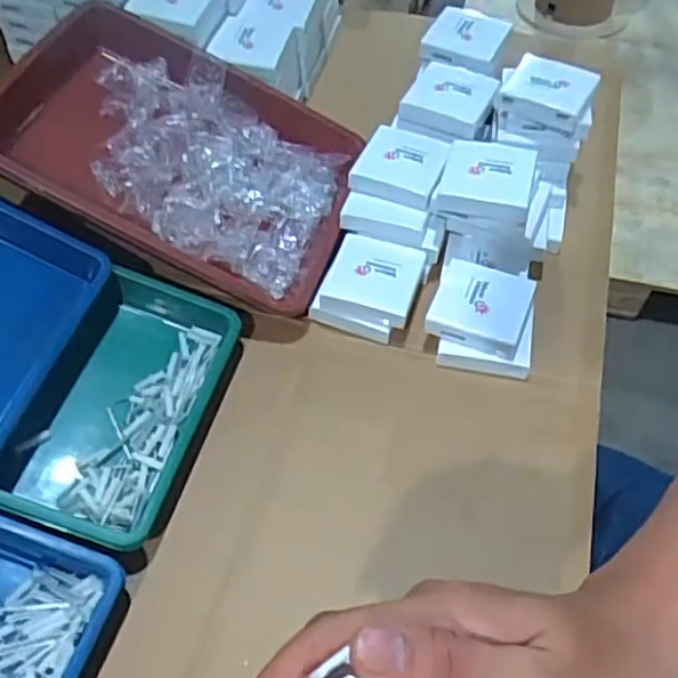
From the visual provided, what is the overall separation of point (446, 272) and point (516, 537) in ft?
0.864

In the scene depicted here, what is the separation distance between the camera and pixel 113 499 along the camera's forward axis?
1.847 ft

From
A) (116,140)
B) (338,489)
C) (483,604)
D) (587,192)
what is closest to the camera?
(483,604)

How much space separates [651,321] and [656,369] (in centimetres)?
13.0

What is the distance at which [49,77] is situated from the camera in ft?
2.357

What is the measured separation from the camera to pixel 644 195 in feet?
5.725

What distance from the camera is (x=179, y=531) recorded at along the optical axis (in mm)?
547

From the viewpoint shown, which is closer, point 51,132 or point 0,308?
point 0,308

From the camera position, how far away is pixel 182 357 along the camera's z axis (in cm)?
65.0

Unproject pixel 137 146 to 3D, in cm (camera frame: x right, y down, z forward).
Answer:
(-20.2, -19.3, 69.9)

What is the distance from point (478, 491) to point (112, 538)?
0.974 ft

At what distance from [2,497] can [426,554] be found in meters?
0.327

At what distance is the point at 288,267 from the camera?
2.354 feet

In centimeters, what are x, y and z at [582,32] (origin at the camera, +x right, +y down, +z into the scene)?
(77.6, -97.6, 221.9)

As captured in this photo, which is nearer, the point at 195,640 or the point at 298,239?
the point at 195,640

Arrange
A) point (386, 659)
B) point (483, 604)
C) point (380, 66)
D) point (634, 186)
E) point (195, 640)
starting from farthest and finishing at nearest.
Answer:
point (634, 186)
point (380, 66)
point (195, 640)
point (483, 604)
point (386, 659)

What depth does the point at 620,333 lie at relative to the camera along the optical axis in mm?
1574

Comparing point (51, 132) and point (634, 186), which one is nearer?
point (51, 132)

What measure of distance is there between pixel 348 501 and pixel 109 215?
0.339 m

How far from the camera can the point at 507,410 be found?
2.081 ft

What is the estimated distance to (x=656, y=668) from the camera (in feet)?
0.842

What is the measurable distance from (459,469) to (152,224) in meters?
0.367

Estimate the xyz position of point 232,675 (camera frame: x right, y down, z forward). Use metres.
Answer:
(-0.077, 0.242, 0.503)
